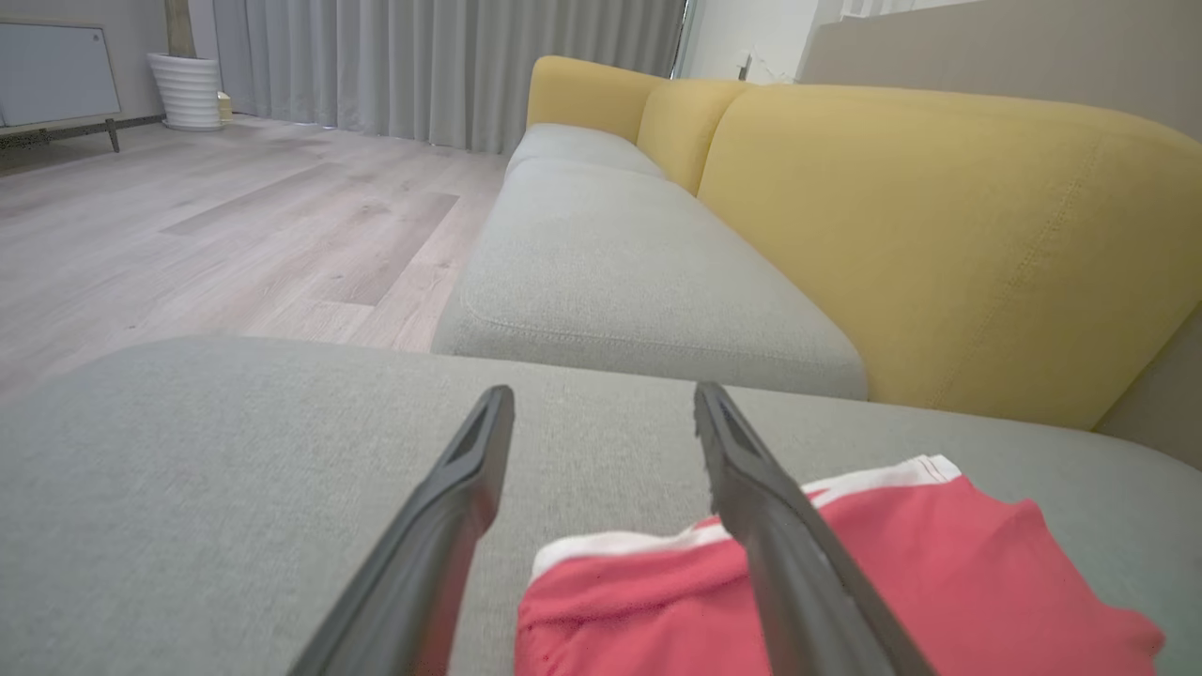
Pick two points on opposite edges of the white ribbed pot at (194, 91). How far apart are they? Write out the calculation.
Actual size ≈ 28.1 cm
Edge pixels: (160, 93), (217, 91)
Size in pixels = √((217 − 160)² + (93 − 91)²) = 57 px
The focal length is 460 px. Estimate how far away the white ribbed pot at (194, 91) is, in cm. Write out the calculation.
Distance = focal length × actual size ÷ size in pixels = 460 × 28.1 ÷ 57 = 226.8 cm
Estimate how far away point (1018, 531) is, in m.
0.243
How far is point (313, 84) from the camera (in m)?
3.068
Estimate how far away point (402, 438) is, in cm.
27.6
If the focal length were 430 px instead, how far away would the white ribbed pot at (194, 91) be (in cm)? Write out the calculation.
Distance = focal length × actual size ÷ size in pixels = 430 × 28.1 ÷ 57 = 212.0 cm
